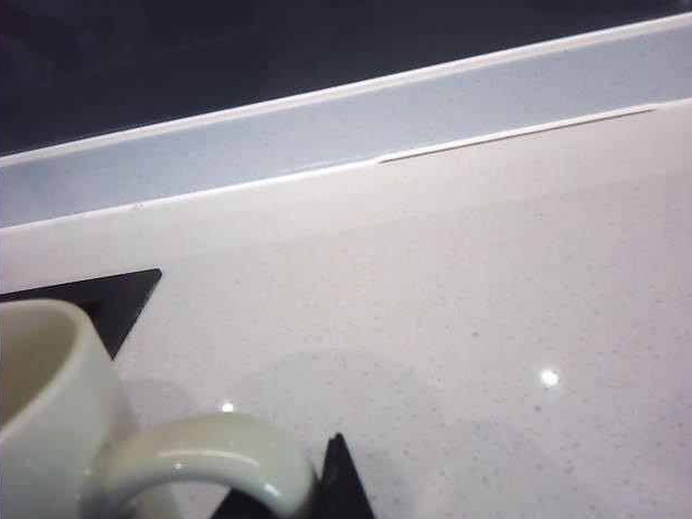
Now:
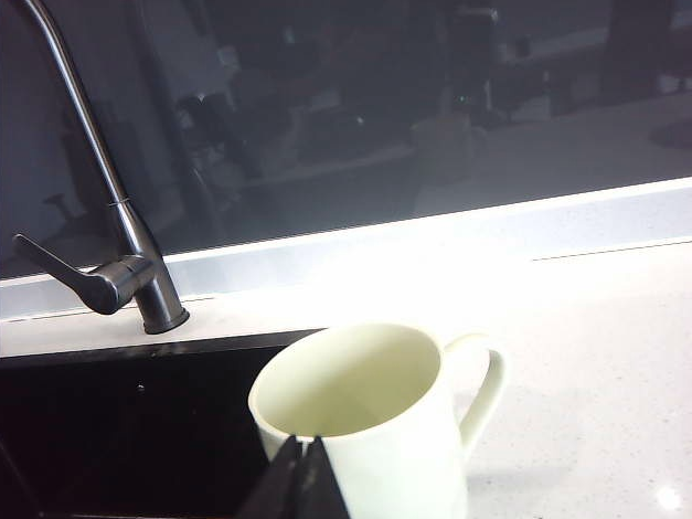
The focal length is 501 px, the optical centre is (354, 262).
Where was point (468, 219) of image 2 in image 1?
[294, 105]
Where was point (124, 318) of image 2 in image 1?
out of view
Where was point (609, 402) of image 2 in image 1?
[457, 373]
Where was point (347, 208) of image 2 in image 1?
[125, 95]
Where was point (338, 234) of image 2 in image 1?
[115, 135]
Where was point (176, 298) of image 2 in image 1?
out of view
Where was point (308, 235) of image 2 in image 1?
[74, 139]
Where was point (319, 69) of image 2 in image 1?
out of view
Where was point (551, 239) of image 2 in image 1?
[405, 129]
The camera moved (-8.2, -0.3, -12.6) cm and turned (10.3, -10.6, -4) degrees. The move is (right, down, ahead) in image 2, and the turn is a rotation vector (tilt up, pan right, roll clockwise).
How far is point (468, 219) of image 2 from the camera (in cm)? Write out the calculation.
In image 1: (294, 105)
Lens distortion: small
With the camera's turn undone = (294, 105) rotated by (-10.3, 10.6, 4) degrees = (395, 200)
Parallax in x = 395 - 468 = -73 px
Pixels from centre = 395 - 354 = 41 px
Depth = (focal length · move right - pixels from centre · move ahead) / parallax = (501 · (-8.2) - 41 · (-12.6)) / (-73) = (-4108.2 - (-516.6)) / (-73) = -3591.6 / (-73) = 49.2 cm
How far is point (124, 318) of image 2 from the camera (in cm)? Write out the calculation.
In image 1: out of view, so can't triangulate
Depth by eye ≈ 60.3 cm
